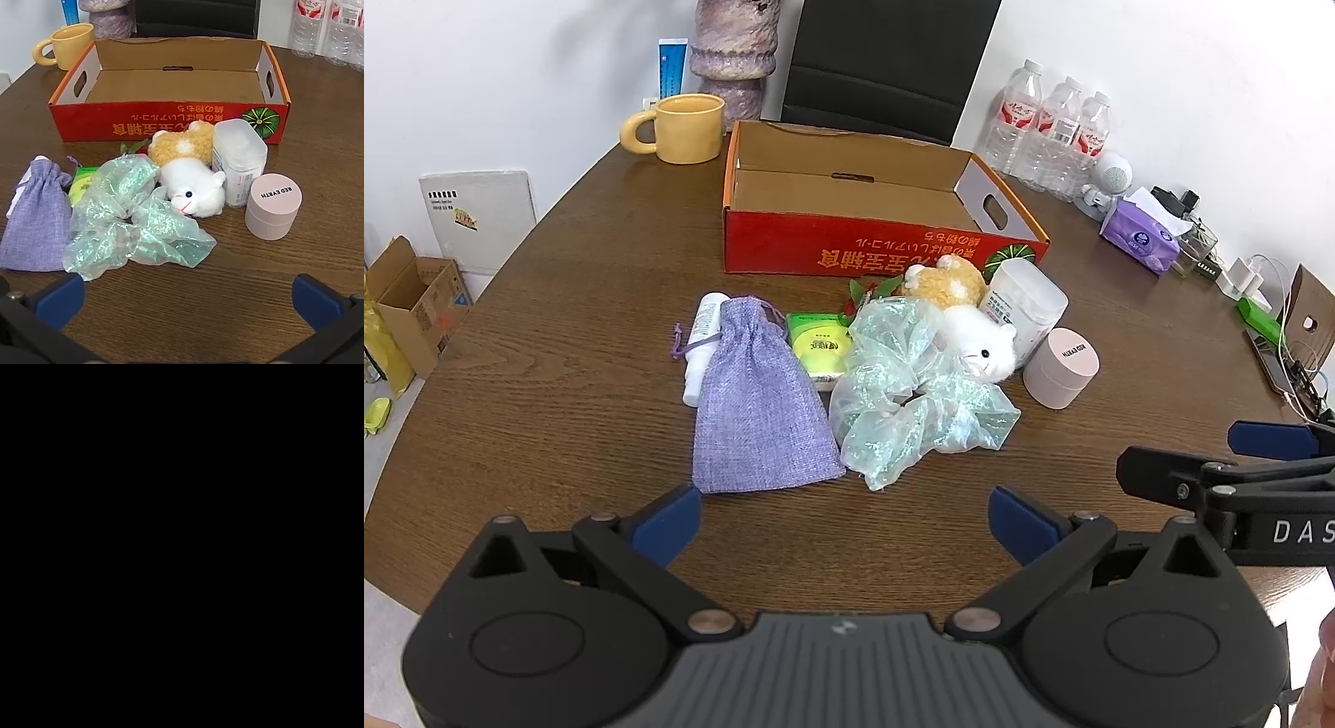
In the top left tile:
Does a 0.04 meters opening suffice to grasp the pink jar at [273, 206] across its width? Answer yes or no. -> No
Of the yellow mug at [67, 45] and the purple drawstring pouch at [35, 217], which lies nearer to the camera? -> The purple drawstring pouch, it seems.
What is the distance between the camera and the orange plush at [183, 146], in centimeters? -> Roughly 36.2 centimeters.
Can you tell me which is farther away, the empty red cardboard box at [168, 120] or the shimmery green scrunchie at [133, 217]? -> I'd go with the empty red cardboard box.
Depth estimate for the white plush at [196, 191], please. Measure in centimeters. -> The white plush at [196, 191] sits about 33.5 centimeters away.
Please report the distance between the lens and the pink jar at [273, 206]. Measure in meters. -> Somewhere near 0.314 meters.
